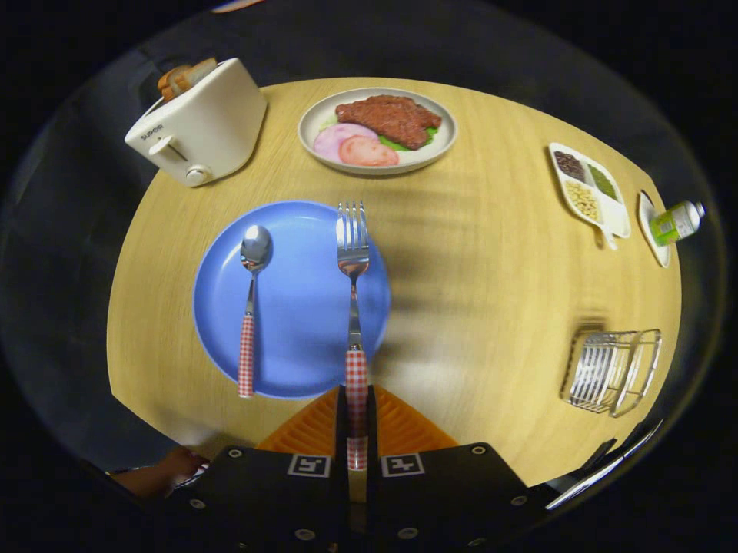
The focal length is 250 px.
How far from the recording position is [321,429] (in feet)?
0.287

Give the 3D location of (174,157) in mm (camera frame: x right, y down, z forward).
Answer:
(-235, -174, 206)

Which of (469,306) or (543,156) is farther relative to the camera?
(543,156)

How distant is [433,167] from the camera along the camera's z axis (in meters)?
0.276

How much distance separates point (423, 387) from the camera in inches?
8.86

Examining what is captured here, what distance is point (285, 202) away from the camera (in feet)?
0.776

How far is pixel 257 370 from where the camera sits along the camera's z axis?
223 millimetres

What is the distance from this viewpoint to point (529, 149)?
0.897 ft

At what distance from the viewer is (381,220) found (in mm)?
266

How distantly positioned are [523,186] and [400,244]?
7.57 inches

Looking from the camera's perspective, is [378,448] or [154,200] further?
[154,200]

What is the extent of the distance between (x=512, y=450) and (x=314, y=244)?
37.0 cm

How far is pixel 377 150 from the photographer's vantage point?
0.273 metres

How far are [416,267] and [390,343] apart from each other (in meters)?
0.091

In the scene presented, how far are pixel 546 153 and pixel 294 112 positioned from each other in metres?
0.410

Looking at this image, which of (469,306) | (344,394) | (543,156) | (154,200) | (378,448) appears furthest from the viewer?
(154,200)

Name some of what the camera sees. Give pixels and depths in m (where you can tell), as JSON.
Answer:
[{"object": "round light wood table", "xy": [496, 307], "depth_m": 0.236}, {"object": "little white dish", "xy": [644, 218]}, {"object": "silver wire cutlery holder", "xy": [612, 371]}, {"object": "steel fork", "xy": [353, 253], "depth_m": 0.200}, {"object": "round blue plate", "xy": [304, 307], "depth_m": 0.242}]

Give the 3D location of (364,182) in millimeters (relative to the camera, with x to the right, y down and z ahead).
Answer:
(-5, -127, 278)
